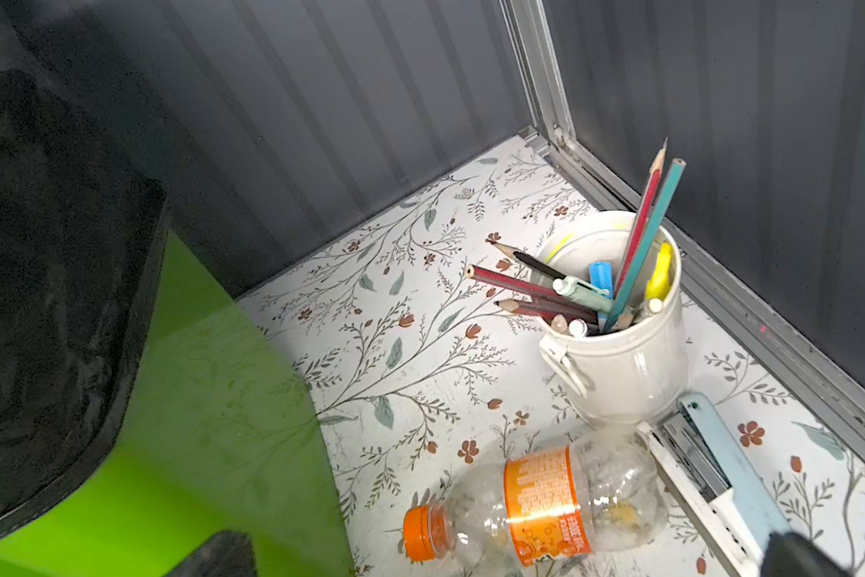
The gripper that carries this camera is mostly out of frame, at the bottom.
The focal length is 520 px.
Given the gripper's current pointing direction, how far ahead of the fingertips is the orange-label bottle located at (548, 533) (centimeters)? 13.5 centimeters.
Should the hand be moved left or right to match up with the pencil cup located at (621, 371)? Right.
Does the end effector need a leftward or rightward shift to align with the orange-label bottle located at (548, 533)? Right.
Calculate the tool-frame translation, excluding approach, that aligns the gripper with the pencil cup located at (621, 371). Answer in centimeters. Right by 6.9 centimeters; down by 10.6 centimeters.
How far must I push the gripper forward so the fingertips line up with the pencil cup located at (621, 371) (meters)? 0.186 meters.
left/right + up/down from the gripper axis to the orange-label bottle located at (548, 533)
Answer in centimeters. Right by 2.4 centimeters; down by 17.1 centimeters.
